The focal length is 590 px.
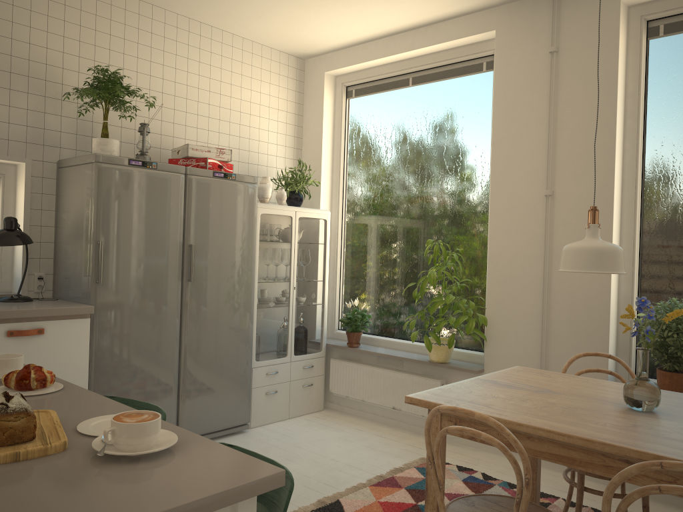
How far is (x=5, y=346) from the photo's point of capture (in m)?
2.87

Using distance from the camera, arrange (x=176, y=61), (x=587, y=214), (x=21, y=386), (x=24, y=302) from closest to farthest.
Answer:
1. (x=21, y=386)
2. (x=24, y=302)
3. (x=587, y=214)
4. (x=176, y=61)

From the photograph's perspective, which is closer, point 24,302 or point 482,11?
point 24,302

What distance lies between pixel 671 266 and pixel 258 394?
2747 millimetres

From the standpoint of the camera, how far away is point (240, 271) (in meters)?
3.97

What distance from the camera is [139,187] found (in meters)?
3.41

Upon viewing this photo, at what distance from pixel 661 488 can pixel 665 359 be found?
1.92m

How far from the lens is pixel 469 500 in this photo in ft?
6.75

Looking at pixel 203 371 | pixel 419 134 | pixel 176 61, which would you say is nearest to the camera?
pixel 203 371

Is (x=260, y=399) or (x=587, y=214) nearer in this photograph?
(x=587, y=214)

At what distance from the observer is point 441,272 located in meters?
3.97

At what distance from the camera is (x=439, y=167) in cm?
434

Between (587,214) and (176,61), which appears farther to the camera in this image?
(176,61)

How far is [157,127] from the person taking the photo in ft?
13.3

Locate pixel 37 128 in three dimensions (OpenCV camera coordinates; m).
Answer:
(-1.79, -0.73, 3.49)

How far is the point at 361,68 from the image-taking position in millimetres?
4769

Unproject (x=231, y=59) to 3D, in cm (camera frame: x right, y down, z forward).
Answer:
(-84, -146, 451)

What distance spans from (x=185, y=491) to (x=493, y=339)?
3116 mm

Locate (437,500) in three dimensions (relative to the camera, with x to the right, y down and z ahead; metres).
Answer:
(0.33, 0.86, 2.04)

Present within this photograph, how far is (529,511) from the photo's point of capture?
78.0 inches

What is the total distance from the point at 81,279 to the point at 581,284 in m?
2.87

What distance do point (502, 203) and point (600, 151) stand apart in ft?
2.18

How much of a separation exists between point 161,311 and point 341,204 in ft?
6.38
